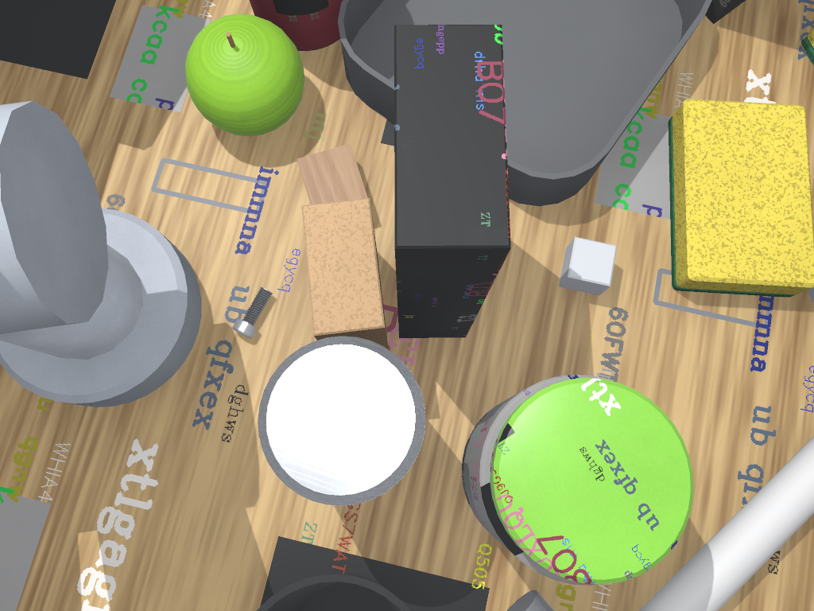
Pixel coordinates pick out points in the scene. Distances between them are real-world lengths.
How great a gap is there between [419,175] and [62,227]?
0.134 meters

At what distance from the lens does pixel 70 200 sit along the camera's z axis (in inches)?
10.45

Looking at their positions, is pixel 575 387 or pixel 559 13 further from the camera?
pixel 559 13

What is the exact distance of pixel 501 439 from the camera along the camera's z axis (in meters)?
0.272

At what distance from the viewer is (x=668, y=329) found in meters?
0.401

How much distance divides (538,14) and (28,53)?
1.062ft

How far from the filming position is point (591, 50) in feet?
1.431

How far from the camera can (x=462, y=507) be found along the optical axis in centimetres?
38.0

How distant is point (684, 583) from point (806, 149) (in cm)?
25.0

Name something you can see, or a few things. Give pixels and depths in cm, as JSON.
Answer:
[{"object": "sponge", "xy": [740, 199], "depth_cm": 39.0}, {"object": "block", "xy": [331, 176], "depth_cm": 39.9}]

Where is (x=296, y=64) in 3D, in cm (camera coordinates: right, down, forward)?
(-6.2, -13.5, 38.9)

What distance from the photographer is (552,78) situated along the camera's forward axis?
17.00 inches

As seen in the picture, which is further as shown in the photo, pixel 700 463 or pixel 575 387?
pixel 700 463

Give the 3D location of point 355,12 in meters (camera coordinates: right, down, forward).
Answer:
(-0.031, -0.176, 0.418)

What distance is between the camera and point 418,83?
0.240 m

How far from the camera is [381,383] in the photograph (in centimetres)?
27.2

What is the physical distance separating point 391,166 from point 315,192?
5.4 centimetres
